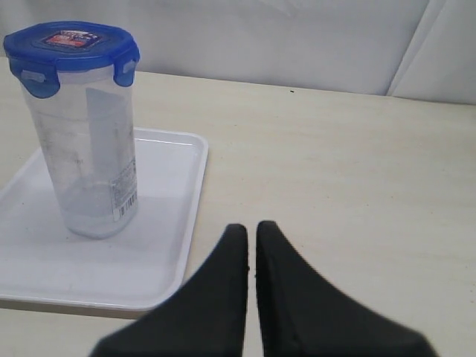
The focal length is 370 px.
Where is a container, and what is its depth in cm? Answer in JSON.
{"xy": [88, 156], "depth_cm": 28.4}
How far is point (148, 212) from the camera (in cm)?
38.4
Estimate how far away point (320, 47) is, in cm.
63.1
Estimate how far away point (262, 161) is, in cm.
47.9
